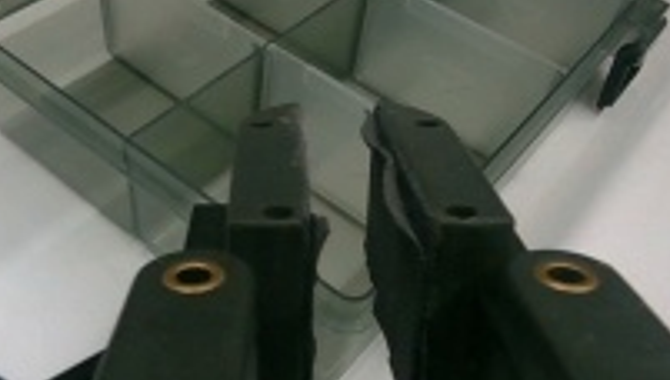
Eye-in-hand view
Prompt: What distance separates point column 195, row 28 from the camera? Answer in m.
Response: approx. 0.202 meters

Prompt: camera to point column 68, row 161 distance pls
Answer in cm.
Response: approx. 18.8 centimeters

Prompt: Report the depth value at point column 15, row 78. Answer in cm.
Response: approx. 17.4 centimeters

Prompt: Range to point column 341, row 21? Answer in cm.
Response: approx. 21.5 centimeters

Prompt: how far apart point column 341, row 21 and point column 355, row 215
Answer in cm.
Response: approx. 5.8 centimeters

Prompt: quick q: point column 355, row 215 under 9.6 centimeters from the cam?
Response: no

